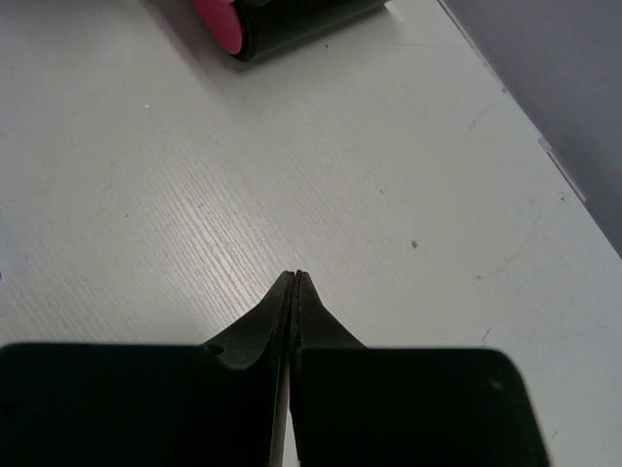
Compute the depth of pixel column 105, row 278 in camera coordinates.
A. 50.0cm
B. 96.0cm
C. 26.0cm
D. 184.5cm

C. 26.0cm

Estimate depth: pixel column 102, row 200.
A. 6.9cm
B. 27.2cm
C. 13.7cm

B. 27.2cm

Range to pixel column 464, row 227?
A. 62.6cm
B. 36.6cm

B. 36.6cm

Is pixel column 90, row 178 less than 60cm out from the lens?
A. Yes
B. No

A. Yes

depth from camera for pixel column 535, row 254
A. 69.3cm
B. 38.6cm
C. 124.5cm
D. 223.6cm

B. 38.6cm

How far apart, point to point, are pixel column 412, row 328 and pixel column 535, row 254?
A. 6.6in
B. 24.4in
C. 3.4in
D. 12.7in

A. 6.6in

